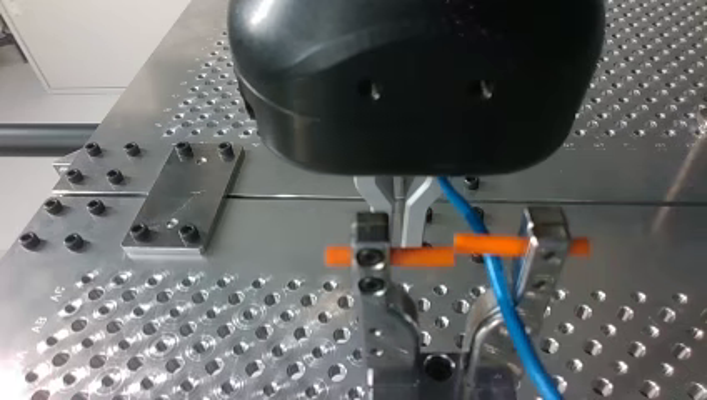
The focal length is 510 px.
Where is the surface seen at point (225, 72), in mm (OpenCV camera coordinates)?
(-117, -126, 445)

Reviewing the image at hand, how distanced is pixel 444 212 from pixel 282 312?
0.115 m

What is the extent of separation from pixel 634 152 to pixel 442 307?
0.183 metres

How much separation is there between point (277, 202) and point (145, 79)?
21.2cm

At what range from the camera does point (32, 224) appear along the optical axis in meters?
0.326

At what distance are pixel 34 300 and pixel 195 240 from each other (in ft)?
0.302

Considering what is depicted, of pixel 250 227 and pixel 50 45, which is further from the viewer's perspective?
pixel 50 45

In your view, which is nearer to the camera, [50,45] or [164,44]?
[164,44]

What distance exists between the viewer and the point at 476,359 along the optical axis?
9.7 centimetres

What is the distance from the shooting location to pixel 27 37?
160.9cm

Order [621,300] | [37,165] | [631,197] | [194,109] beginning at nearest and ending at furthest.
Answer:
[621,300]
[631,197]
[194,109]
[37,165]

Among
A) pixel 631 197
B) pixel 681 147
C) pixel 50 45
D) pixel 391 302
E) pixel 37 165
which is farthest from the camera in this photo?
pixel 50 45

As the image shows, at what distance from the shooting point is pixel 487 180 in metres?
0.328

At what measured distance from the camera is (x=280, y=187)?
0.336m

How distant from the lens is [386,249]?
0.244 feet

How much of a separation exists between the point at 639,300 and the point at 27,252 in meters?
0.350

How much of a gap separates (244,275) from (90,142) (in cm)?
19.2

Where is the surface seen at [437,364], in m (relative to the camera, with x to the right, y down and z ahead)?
(0.017, 0.032, 0.108)

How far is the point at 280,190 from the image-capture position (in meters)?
0.334

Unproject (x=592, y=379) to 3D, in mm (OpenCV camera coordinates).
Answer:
(106, 74, 231)

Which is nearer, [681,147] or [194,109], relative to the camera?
[681,147]

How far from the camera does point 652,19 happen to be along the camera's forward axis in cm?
46.4

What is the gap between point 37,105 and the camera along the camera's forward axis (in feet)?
5.677
